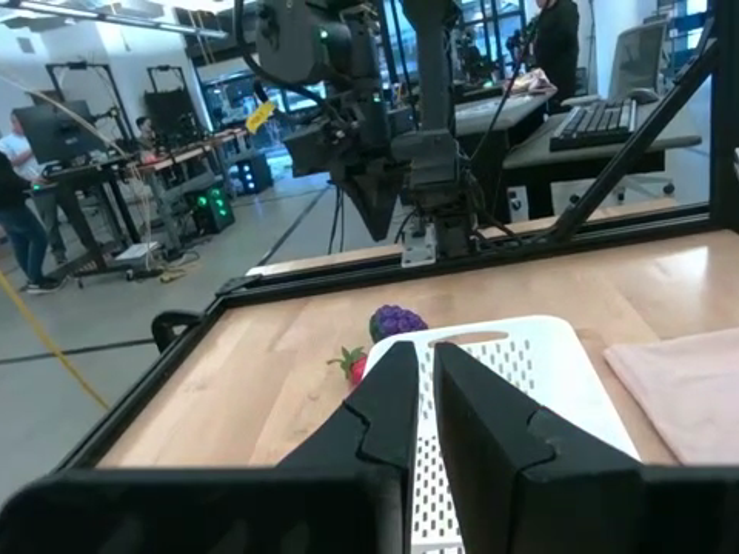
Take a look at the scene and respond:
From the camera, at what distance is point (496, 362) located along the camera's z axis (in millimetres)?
381

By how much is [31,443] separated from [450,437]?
2484 millimetres

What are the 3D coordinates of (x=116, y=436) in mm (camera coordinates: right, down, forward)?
(-249, 157, 492)

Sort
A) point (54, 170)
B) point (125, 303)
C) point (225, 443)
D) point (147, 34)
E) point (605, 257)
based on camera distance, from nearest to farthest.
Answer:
point (225, 443), point (605, 257), point (125, 303), point (54, 170), point (147, 34)

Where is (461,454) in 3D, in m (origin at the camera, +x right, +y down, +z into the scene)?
(0.015, 0.030, 0.082)

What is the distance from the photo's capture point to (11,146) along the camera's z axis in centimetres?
371.6

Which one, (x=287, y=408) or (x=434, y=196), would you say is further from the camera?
(x=434, y=196)

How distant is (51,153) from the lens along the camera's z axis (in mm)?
3790

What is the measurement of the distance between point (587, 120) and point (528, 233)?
0.499 metres

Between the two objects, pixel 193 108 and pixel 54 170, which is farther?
pixel 193 108

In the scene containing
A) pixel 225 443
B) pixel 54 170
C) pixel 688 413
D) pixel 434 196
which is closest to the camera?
pixel 688 413

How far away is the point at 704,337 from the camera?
41.6cm

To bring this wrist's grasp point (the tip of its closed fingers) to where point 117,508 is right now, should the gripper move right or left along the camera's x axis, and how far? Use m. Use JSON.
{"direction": "left", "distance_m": 0.031}

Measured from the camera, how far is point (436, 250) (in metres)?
0.719

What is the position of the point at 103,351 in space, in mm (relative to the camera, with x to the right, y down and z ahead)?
(-1448, 407, 2739)

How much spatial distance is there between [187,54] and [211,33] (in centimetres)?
35.2

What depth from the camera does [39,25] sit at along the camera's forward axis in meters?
4.357

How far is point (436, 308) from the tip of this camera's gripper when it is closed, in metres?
0.494

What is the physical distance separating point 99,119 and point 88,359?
212.2 cm

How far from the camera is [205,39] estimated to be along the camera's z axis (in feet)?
15.598

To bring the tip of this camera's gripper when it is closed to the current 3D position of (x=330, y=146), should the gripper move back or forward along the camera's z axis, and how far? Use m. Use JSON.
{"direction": "forward", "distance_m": 0.364}

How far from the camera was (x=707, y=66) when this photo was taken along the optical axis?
1.829 feet

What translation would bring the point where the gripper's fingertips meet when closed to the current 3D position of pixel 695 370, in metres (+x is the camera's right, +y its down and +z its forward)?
(0.244, 0.054, 0.273)

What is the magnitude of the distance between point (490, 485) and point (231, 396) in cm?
48.8

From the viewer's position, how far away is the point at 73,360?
2.719 meters

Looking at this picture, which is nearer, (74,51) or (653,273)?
(653,273)
